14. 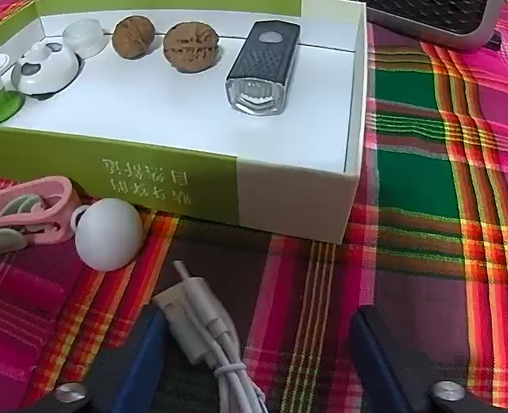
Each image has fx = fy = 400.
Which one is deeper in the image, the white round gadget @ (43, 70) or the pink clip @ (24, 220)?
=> white round gadget
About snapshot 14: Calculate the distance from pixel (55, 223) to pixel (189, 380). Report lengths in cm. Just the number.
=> 7.9
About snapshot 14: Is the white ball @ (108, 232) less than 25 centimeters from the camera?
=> yes
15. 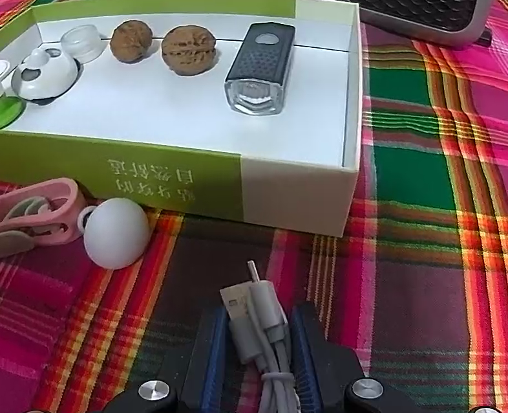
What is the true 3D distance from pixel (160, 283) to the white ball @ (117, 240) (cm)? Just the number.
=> 2.3
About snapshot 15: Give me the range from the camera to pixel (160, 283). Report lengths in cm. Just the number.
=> 13.8
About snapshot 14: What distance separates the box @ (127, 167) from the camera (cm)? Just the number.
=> 13.3
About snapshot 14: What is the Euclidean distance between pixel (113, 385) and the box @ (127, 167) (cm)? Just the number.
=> 7.8
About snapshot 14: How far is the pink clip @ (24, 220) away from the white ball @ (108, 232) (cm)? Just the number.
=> 4.0
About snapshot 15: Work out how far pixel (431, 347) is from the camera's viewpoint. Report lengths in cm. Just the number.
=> 11.9
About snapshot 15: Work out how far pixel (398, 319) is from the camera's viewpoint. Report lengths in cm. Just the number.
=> 12.6
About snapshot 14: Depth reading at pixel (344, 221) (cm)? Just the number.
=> 13.0
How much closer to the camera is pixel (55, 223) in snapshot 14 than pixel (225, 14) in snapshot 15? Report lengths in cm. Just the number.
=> 8.8
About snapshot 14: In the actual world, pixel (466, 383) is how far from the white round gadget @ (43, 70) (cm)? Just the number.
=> 25.3
